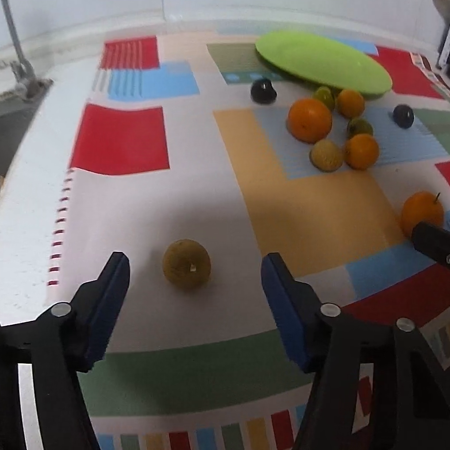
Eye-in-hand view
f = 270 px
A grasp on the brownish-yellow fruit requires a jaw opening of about 3cm.
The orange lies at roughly 15cm from the camera.
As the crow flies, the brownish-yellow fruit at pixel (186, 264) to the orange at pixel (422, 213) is 17cm.
